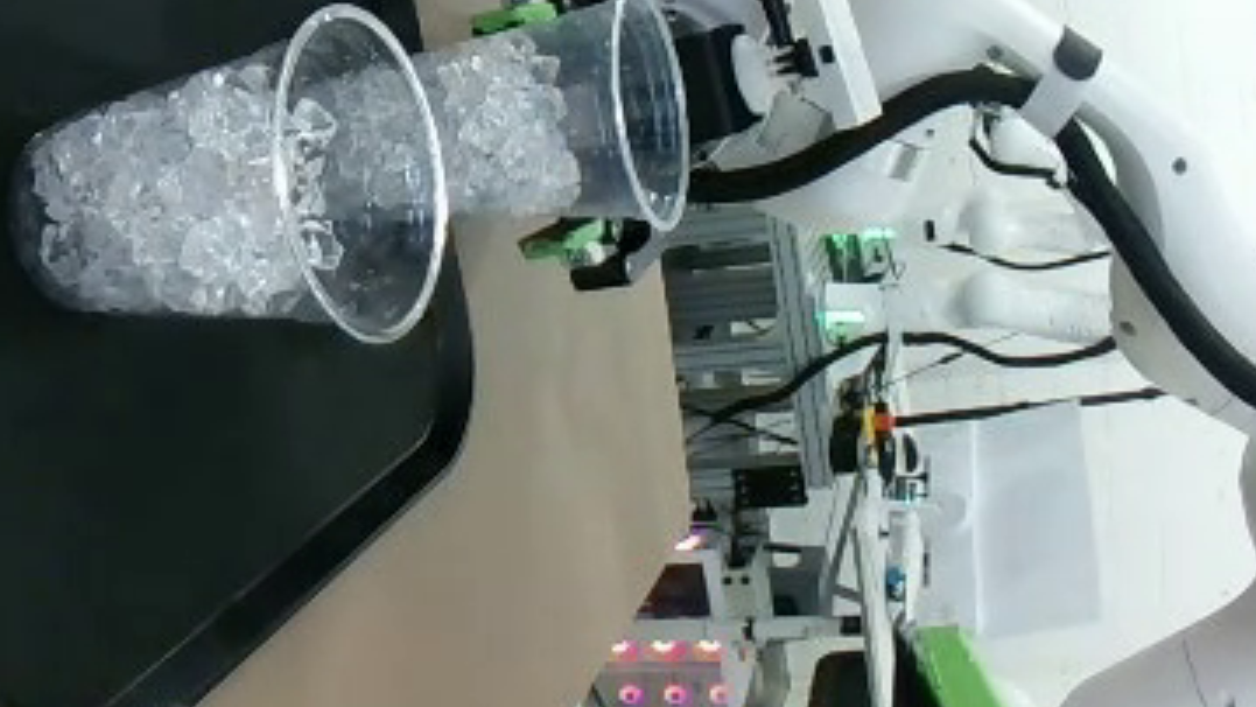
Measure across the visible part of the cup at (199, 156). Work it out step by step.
Real size ≈ 12.3 cm
Edges: (37, 140), (444, 182)
Size in the image = √((444 - 37)² + (182 - 140)²) = 409 px
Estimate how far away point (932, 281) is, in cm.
292.9
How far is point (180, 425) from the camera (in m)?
0.425
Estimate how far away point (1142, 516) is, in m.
3.855
